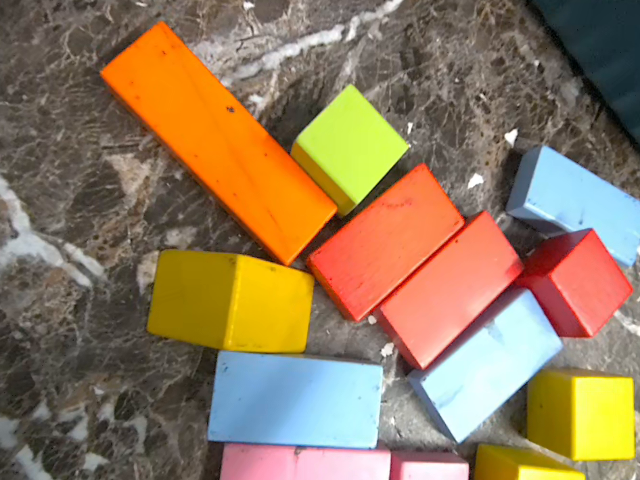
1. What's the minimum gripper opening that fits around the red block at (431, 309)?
2.9 centimeters
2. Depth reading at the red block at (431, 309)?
17.6 centimeters
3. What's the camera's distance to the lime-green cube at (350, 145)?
15.8 centimeters
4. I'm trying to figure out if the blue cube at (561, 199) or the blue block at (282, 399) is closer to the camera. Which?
the blue block
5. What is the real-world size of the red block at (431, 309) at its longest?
6.2 centimeters
